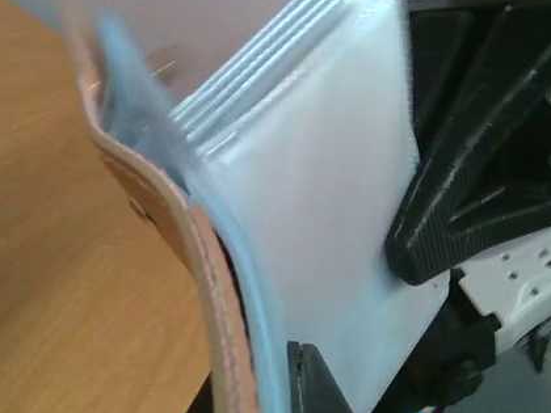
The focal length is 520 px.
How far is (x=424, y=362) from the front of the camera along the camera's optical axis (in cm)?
38.6

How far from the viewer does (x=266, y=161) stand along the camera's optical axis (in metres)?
0.09

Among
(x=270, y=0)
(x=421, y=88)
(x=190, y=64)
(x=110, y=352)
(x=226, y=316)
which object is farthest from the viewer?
(x=190, y=64)

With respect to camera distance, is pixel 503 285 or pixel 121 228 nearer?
pixel 503 285

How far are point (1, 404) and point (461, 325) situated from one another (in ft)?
1.04

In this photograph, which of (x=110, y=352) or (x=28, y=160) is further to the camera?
(x=28, y=160)

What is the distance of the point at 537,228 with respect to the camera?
140 mm

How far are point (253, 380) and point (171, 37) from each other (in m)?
0.68

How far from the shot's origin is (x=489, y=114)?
12.0cm

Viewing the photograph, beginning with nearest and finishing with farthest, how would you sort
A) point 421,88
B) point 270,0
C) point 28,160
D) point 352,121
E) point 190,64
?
point 352,121 < point 421,88 < point 28,160 < point 270,0 < point 190,64

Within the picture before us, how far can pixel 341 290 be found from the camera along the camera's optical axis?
0.369 ft

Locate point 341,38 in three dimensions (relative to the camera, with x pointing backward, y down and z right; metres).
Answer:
(-0.098, -0.032, 0.013)

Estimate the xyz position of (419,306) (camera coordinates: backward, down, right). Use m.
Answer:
(-0.139, 0.027, 0.039)

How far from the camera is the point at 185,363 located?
40.8 cm

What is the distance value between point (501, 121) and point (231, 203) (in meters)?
0.07

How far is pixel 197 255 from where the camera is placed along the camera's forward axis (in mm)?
77

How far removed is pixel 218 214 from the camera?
0.268 ft

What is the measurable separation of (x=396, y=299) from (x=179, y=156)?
2.84 inches

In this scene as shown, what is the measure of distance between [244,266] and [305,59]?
0.133ft

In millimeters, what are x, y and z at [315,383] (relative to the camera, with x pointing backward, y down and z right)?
(-77, 26, 6)

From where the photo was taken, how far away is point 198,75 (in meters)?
0.69

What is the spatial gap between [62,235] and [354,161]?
1.261ft
